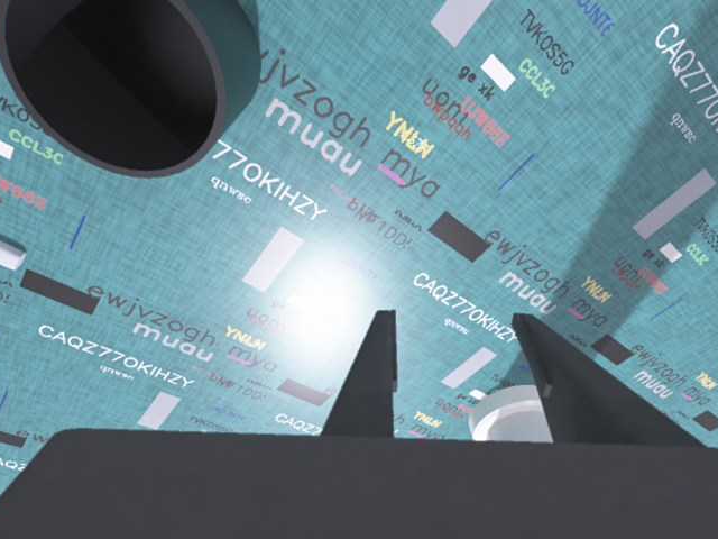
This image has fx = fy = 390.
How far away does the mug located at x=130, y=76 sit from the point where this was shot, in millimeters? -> Roughly 204 millimeters.
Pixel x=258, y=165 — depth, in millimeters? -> 236 millimeters.
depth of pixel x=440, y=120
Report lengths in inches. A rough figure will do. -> 9 inches from the camera.
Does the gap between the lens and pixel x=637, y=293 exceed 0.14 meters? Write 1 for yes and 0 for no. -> 1
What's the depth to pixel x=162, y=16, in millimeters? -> I'd estimate 190 millimeters.
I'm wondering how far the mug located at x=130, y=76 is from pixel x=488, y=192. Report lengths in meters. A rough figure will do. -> That's roughly 0.21 meters.
